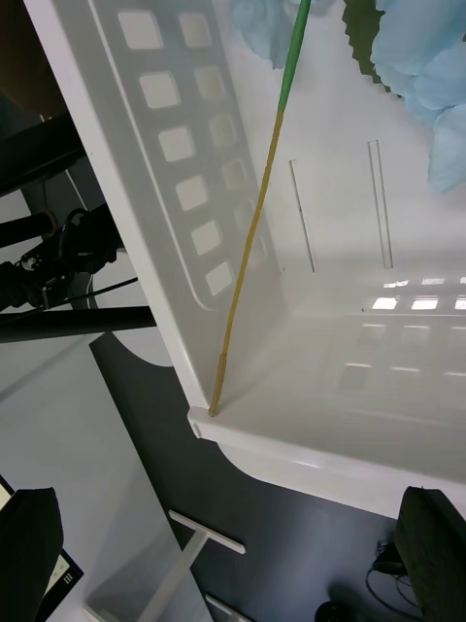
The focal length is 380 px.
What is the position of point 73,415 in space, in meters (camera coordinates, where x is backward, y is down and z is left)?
(-1.924, 0.530, 0.800)

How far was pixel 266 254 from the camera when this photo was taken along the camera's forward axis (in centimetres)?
25.6

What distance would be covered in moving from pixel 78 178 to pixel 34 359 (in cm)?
74.1

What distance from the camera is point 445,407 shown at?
17.6 centimetres

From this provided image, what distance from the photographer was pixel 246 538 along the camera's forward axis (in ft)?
7.19

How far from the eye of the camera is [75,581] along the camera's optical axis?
106.6 centimetres

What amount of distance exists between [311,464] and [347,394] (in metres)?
0.04

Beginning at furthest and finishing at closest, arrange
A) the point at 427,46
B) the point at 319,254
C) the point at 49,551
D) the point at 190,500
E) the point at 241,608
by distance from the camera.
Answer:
the point at 241,608, the point at 190,500, the point at 319,254, the point at 427,46, the point at 49,551

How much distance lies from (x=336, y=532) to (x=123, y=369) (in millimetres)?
1283

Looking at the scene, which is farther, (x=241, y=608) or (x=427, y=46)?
(x=241, y=608)

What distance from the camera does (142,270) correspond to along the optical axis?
0.622 feet

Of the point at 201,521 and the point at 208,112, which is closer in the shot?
the point at 208,112

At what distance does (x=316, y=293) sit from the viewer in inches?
10.37

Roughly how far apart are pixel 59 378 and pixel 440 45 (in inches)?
78.26

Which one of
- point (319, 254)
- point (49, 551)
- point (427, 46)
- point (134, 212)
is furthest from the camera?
point (319, 254)

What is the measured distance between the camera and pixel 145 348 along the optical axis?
5.991 feet

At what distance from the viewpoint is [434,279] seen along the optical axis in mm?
219

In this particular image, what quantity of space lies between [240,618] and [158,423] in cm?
187.2

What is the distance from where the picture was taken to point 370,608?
6.144 ft

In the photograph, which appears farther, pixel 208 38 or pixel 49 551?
pixel 208 38

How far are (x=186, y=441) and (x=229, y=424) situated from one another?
1.92 m

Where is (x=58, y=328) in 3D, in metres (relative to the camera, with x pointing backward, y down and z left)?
(-0.547, 0.024, 0.248)

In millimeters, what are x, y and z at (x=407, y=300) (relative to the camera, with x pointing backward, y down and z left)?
(-232, -6, -108)
